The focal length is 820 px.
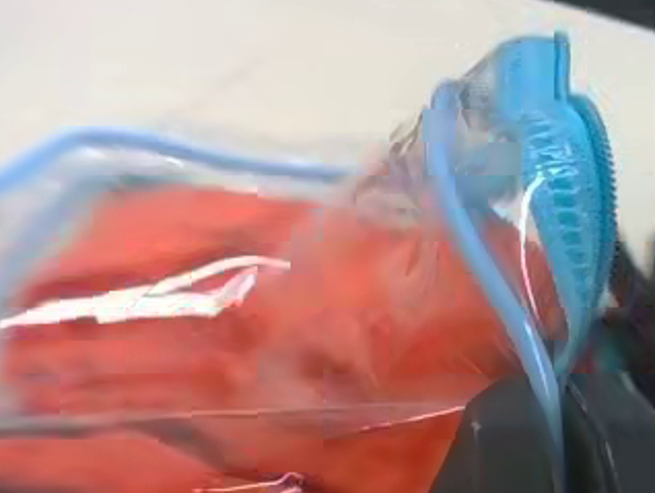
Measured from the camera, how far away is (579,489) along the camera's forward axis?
0.071 m

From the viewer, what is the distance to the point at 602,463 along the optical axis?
0.224 ft

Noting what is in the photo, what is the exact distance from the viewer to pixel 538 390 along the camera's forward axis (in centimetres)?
8.3

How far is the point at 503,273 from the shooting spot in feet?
0.334

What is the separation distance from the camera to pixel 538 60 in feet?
0.438

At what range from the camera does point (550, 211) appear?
10.4 cm
